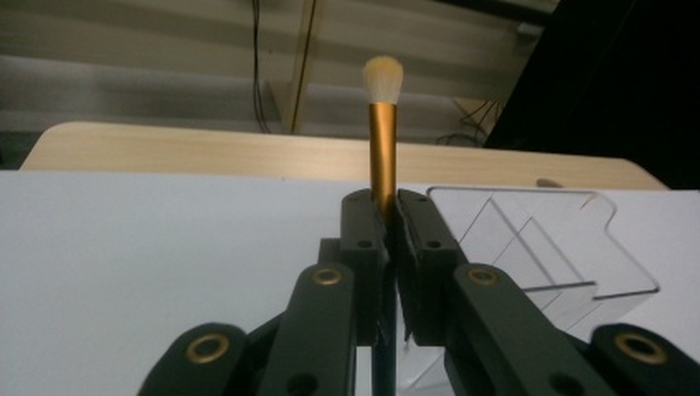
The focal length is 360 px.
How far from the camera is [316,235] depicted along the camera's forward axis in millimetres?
268

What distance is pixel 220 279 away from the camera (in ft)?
0.723

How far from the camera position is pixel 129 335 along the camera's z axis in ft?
0.600

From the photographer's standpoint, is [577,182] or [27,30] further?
[27,30]

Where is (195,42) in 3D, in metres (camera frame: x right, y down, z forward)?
(-0.519, -0.521, 1.190)

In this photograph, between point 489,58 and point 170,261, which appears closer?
point 170,261

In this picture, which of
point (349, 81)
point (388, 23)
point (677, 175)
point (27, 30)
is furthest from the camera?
point (349, 81)

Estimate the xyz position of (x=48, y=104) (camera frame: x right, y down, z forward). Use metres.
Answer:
(-1.104, -0.340, 1.297)

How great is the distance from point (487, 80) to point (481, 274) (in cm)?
189.0

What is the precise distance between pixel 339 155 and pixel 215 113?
51.01 inches

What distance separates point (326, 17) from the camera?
1304 mm

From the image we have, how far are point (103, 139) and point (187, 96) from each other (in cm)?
139.0

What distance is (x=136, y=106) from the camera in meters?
1.420

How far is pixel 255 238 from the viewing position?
25.1 cm

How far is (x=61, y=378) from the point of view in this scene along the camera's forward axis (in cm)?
16.3

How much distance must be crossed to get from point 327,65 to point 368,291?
4.817 feet

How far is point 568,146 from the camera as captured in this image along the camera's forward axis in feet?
4.661
